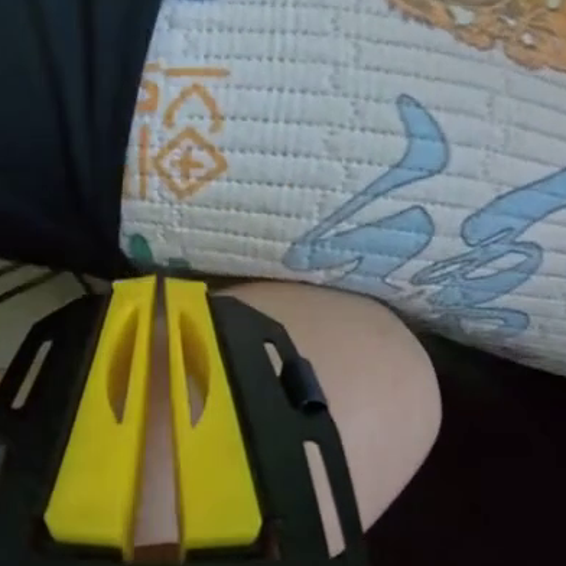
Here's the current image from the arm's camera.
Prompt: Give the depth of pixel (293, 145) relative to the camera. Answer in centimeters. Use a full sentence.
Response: The depth of pixel (293, 145) is 16.6 centimetres.

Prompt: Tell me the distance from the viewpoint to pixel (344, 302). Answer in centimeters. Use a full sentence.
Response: From the lens, pixel (344, 302) is about 19.4 centimetres away.

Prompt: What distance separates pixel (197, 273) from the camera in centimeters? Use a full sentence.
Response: The photo places pixel (197, 273) at a depth of 21.2 centimetres.

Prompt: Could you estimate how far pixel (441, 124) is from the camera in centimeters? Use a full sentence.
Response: In camera coordinates, pixel (441, 124) has a depth of 16.5 centimetres.

